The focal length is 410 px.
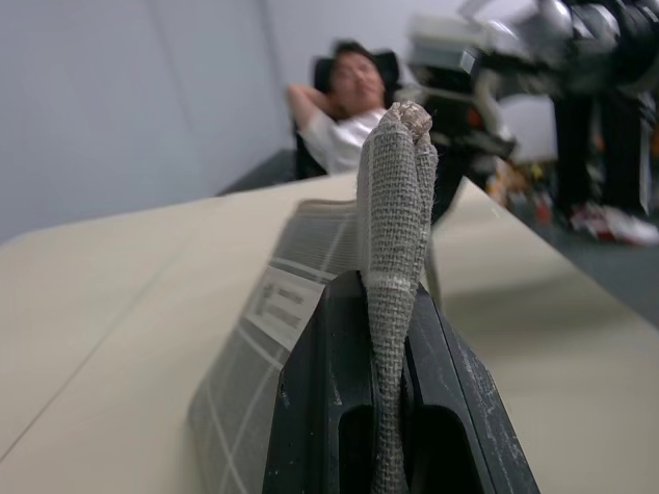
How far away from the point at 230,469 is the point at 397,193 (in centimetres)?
15.8

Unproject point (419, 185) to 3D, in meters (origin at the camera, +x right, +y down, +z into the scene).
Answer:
(0.018, -0.012, 0.081)

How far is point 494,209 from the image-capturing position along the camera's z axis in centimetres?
43.0

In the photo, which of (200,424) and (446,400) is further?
(200,424)

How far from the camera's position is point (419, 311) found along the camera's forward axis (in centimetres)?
7.4

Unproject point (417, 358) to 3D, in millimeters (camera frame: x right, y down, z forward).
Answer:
(14, 17, 64)

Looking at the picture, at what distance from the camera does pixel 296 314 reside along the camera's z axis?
163mm

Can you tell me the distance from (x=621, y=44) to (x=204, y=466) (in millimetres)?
350

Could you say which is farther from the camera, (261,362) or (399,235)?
(261,362)

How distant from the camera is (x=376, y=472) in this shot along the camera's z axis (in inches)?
2.45

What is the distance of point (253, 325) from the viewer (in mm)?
193

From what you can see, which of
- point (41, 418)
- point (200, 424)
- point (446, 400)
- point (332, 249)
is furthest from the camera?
point (41, 418)

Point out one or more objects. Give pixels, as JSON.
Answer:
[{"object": "person", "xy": [350, 92]}]

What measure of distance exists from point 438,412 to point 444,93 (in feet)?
0.713

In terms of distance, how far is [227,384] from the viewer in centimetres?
19.7

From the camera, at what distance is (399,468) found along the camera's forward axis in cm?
6.2

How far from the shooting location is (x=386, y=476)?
0.062m
